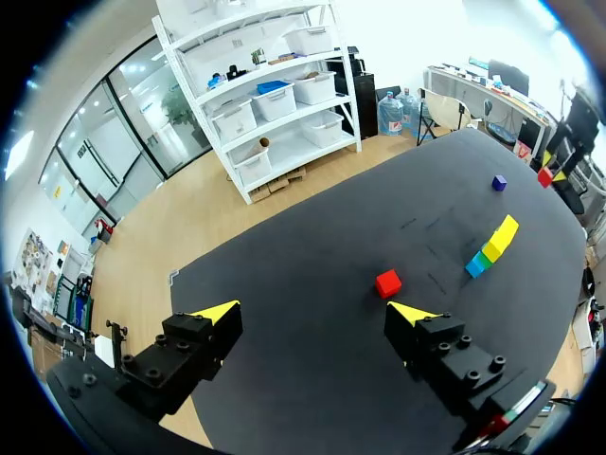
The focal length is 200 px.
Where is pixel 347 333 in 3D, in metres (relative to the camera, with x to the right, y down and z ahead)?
(0.053, 0.153, 0.270)

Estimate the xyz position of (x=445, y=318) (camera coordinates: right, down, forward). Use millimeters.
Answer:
(61, 39, 70)

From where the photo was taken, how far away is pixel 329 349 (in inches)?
10.25

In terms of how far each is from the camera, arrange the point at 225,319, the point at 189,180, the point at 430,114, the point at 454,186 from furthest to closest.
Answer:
the point at 189,180 → the point at 430,114 → the point at 454,186 → the point at 225,319

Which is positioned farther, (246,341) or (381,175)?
(381,175)

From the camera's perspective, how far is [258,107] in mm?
1141

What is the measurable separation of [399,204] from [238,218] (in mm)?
1366

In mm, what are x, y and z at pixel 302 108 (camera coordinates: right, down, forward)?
(-69, -884, 1241)

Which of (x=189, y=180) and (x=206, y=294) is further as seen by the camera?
(x=189, y=180)

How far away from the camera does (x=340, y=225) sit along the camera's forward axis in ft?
1.280

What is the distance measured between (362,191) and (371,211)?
6.5cm

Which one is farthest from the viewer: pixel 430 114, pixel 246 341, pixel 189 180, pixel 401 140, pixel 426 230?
pixel 189 180

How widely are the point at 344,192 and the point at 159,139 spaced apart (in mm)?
3000

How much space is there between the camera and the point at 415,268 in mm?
304

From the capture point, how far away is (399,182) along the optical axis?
426 millimetres

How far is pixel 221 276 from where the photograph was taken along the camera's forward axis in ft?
1.235

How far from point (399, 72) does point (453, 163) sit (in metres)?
2.146

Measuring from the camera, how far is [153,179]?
2281 mm

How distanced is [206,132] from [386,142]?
1.595 meters

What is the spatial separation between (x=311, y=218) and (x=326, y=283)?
0.148 m

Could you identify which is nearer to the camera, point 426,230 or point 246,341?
point 246,341

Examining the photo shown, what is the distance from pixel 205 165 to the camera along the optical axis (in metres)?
2.246

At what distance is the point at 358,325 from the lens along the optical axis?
10.76 inches
